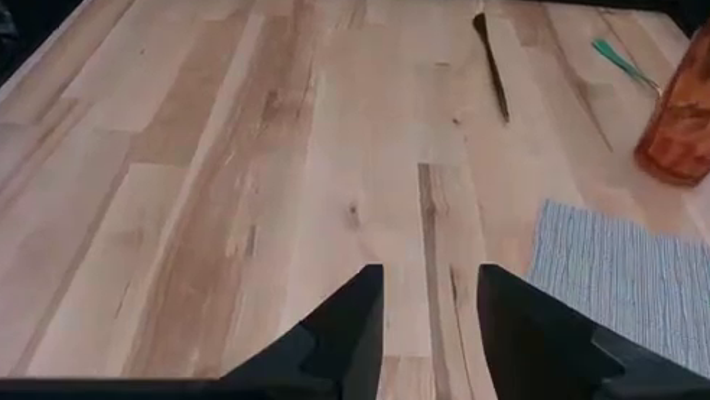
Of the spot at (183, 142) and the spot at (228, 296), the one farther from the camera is the spot at (183, 142).
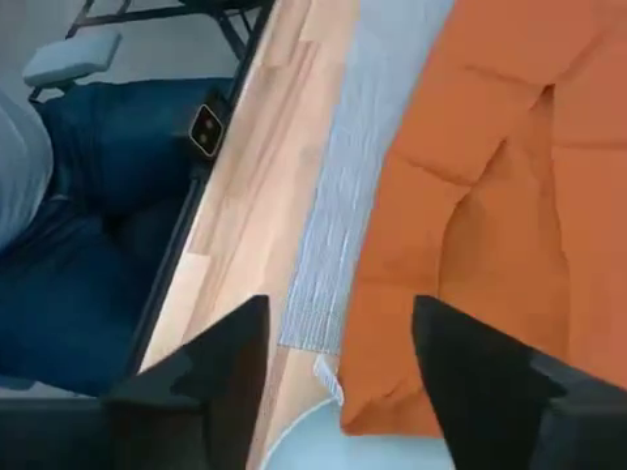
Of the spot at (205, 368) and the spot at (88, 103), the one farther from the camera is the spot at (88, 103).
